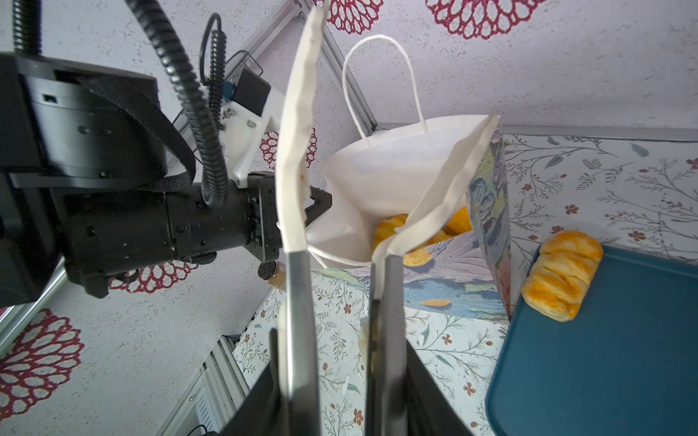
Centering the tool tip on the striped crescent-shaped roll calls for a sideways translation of 10.5in to the right.
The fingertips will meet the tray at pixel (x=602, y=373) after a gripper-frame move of 11.6in to the right, 7.5in down and 4.2in forward.
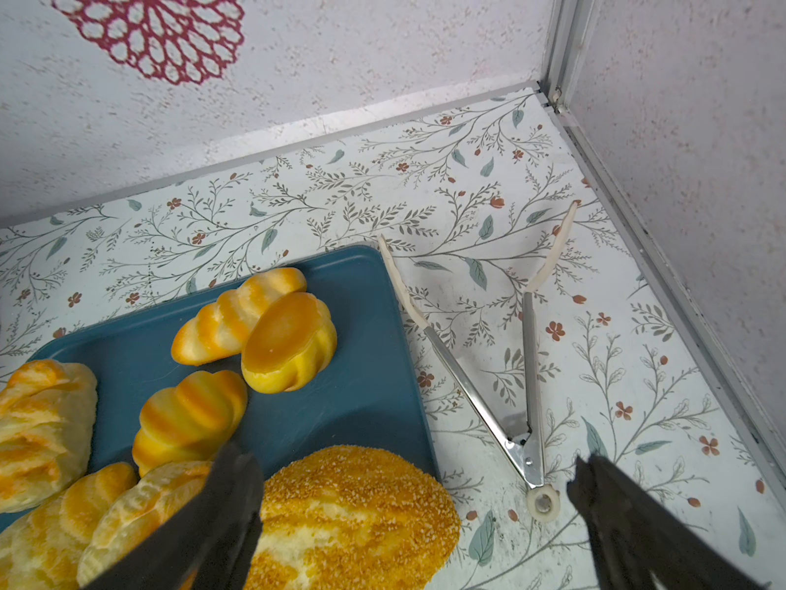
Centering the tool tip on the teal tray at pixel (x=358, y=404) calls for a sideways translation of 2.2in to the left.
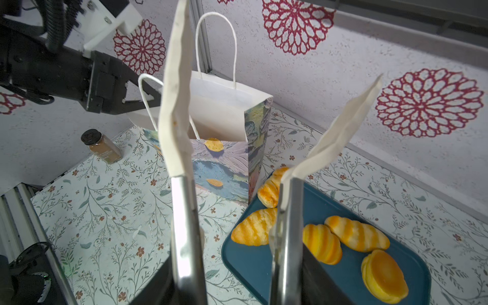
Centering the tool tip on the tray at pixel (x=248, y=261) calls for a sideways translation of 0.6in to the right.
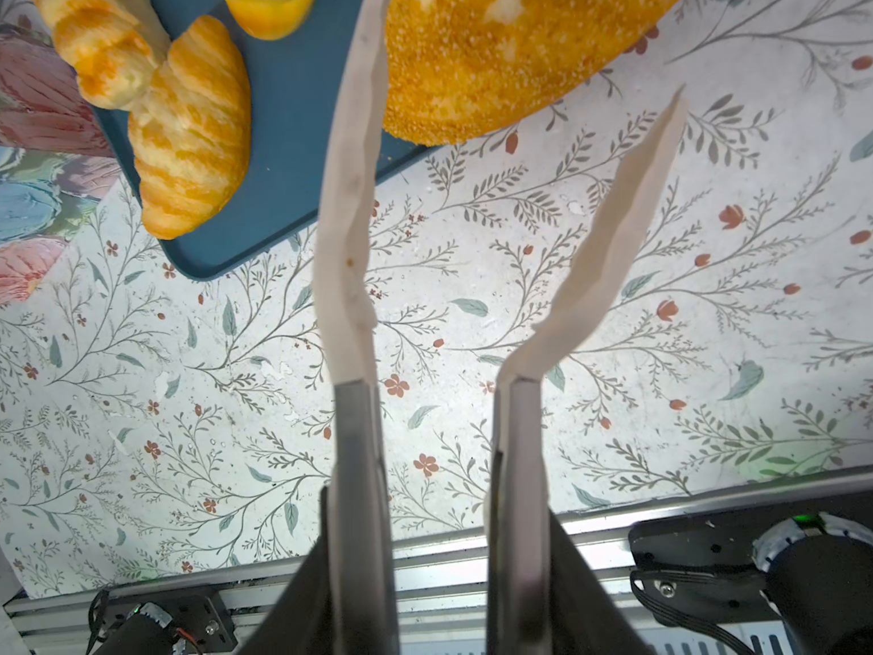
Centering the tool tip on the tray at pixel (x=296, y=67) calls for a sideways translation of 3.7in to the left.
